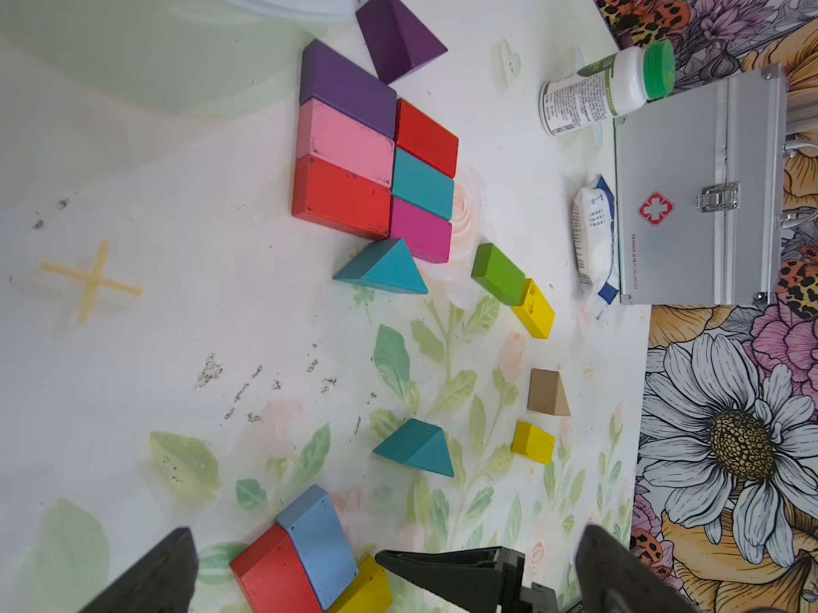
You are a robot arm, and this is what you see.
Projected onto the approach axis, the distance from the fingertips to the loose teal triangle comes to 13.6 centimeters.
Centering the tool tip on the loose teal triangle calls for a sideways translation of 1.6 centimeters right.
